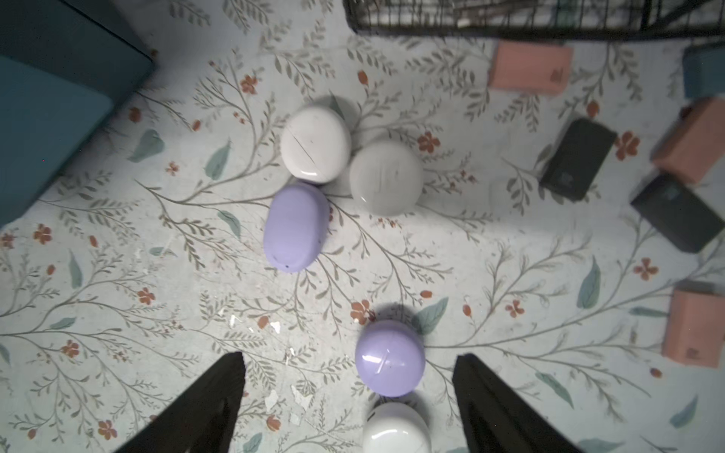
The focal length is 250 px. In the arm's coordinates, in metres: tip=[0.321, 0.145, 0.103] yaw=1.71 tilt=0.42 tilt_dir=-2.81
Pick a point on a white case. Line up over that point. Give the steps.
White case: pixel (396, 429)
Where the gripper would land: (364, 287)
Error right in the image ~ 0.024 m
Error up in the image ~ -0.088 m
Image right, in the arm's axes = (cos(yaw), sin(yaw)) = (cos(1.71), sin(1.71)) = (-0.139, 0.990)
Image up, in the arm's axes = (-sin(yaw), cos(yaw)) = (-0.990, -0.139)
Move = error right * image right + error up * image up = 0.024 * (-0.139, 0.990) + (-0.088) * (-0.990, -0.139) = (0.084, 0.036) m
New position = tip + move = (0.321, 0.145) + (0.084, 0.036) = (0.405, 0.181) m
Length of the move = sqrt(0.084**2 + 0.036**2) = 0.091 m
Lined up to begin with (within 0.02 m)? 0.091 >= 0.02, so no
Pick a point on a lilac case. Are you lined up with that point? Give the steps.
Lilac case: pixel (390, 358)
Where the gripper would land: (364, 287)
Error right in the image ~ 0.019 m
Error up in the image ~ -0.039 m
Image right, in the arm's axes = (cos(yaw), sin(yaw)) = (cos(1.71), sin(1.71)) = (-0.139, 0.990)
Image up, in the arm's axes = (-sin(yaw), cos(yaw)) = (-0.990, -0.139)
Move = error right * image right + error up * image up = 0.019 * (-0.139, 0.990) + (-0.039) * (-0.990, -0.139) = (0.036, 0.024) m
New position = tip + move = (0.321, 0.145) + (0.036, 0.024) = (0.357, 0.169) m
Length of the move = sqrt(0.036**2 + 0.024**2) = 0.043 m
Lined up (within 0.02 m)? 0.043 >= 0.02, so no
